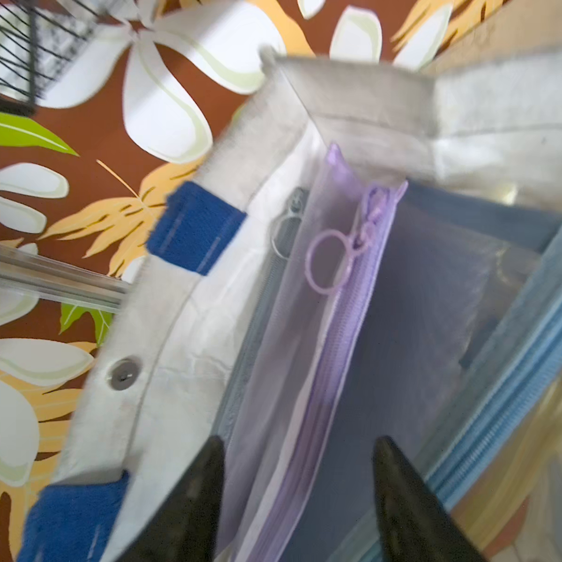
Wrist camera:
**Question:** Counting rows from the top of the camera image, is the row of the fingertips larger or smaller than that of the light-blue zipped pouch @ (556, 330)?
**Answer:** larger

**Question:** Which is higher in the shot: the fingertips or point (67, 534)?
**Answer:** the fingertips

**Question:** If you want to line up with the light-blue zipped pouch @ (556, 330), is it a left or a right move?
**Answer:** right

